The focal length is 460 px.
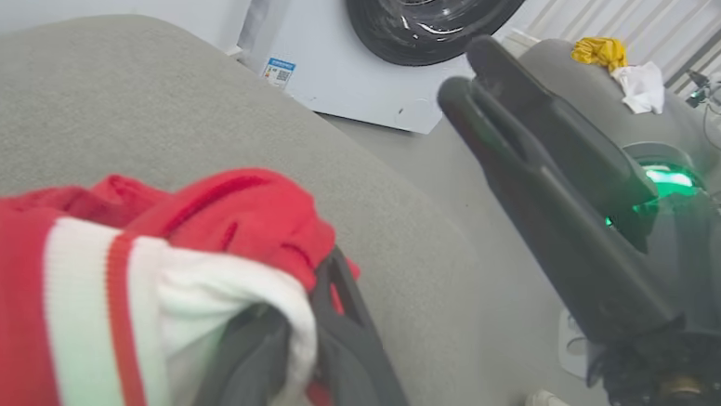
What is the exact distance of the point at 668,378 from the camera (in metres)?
0.135

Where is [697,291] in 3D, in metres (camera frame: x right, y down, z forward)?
(0.104, 0.027, 0.144)

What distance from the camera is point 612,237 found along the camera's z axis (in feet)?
0.433

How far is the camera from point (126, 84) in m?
0.380

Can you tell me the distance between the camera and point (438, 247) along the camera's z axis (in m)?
0.446

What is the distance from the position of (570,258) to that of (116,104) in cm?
35.0

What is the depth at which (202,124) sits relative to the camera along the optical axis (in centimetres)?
39.0

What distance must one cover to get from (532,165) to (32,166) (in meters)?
0.287

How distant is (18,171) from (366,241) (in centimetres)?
26.0

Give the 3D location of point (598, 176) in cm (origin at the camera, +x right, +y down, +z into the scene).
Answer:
(9.0, -1.0, 17.9)

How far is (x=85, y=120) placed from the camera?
1.049 ft

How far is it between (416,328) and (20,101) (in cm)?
33.8

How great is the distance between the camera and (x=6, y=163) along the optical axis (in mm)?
256

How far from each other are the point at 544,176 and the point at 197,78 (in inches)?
15.73

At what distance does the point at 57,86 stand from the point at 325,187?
0.765ft

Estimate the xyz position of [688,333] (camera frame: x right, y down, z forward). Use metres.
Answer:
(0.094, 0.037, 0.132)

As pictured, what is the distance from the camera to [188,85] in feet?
1.402

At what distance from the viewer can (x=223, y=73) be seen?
0.479 meters
